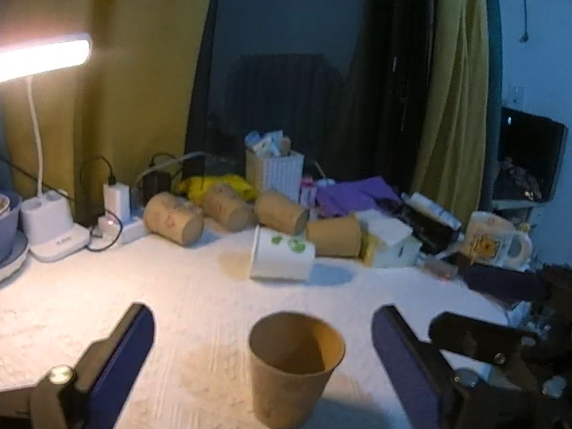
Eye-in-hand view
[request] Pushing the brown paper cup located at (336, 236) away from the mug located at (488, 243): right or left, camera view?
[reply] left
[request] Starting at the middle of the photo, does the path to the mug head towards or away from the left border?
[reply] away from
